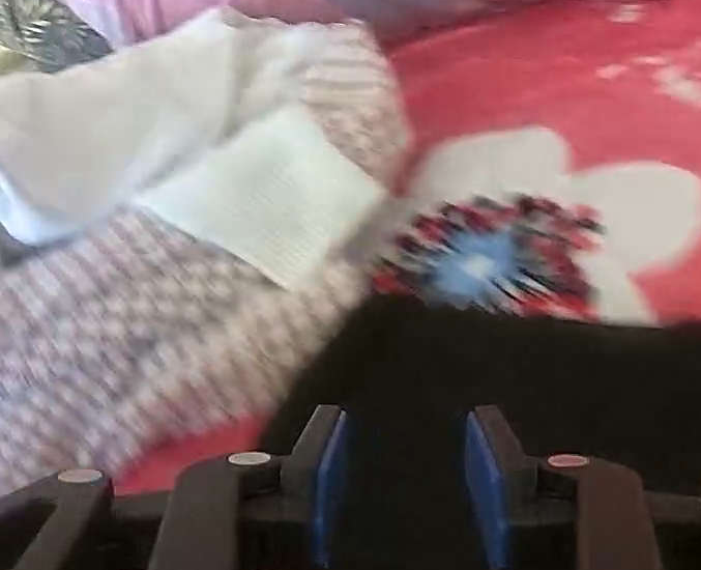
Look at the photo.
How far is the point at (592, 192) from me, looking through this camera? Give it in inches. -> About 16.1 inches
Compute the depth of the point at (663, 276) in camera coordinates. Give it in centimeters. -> About 34.6 centimeters
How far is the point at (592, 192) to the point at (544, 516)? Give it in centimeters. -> About 34.7 centimeters
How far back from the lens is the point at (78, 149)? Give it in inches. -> About 16.4 inches
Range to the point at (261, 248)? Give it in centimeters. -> About 41.2 centimeters
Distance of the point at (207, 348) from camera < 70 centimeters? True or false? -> True
